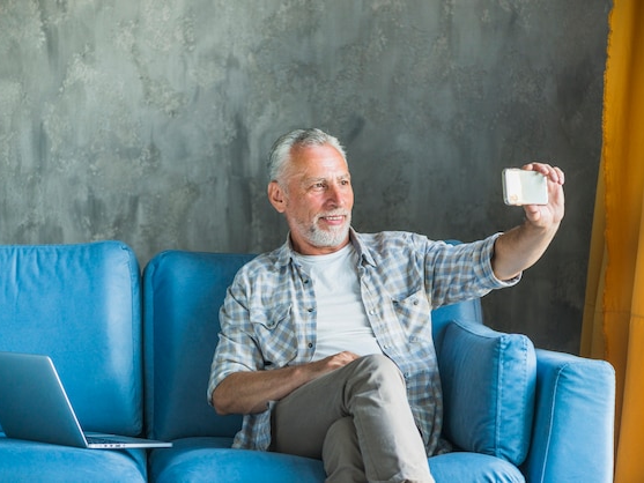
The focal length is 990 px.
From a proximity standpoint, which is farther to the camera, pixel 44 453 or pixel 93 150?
pixel 93 150

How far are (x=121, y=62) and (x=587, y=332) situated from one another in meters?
1.69

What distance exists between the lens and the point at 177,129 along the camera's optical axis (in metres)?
3.18

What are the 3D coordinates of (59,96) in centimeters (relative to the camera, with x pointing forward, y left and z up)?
(314, 84, 46)

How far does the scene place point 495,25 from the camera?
3211mm

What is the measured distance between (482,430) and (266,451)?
1.64ft

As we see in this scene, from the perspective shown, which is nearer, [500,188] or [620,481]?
[620,481]

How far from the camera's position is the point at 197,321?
270 centimetres

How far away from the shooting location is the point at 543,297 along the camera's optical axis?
3231 millimetres

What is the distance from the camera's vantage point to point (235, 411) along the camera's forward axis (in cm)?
241

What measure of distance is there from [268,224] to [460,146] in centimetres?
67

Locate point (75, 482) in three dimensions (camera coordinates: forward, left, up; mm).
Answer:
(2151, 537, -525)

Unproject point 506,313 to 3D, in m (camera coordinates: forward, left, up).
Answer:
(3.25, -0.60, -0.24)

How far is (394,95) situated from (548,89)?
1.63 feet

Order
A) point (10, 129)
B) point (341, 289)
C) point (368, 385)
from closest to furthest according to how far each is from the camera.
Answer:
point (368, 385) < point (341, 289) < point (10, 129)

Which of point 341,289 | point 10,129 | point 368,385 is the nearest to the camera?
point 368,385

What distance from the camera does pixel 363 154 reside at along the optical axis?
127 inches

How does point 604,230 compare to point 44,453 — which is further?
point 604,230

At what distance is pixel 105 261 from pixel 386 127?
3.38ft

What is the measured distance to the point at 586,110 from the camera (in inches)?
126

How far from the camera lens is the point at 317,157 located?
264 cm

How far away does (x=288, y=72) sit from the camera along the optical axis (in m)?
3.19

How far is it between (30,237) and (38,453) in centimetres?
113
